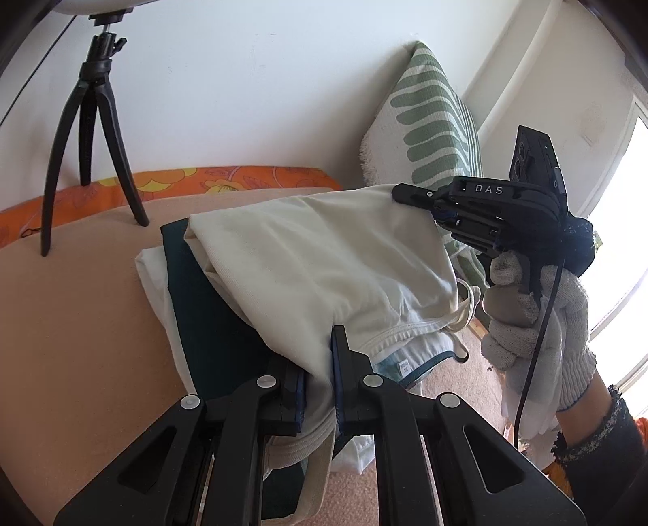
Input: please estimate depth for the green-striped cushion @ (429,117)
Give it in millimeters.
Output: Roughly 427 mm from the viewpoint.
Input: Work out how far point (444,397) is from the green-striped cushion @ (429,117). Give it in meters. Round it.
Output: Somewhere around 0.55 m.
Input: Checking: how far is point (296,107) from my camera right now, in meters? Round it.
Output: 0.37 m or so.
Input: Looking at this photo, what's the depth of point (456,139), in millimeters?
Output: Depth: 432 mm.
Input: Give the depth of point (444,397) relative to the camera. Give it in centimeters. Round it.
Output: It's roughly 6 cm from the lens.
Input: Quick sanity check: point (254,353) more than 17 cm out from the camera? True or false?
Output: False
